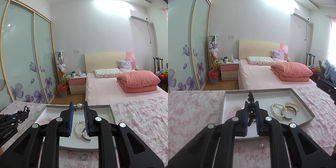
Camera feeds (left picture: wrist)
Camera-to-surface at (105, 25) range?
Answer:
1.75 m
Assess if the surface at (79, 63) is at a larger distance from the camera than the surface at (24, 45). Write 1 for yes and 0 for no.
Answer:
1
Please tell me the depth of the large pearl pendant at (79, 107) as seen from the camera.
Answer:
0.12 m
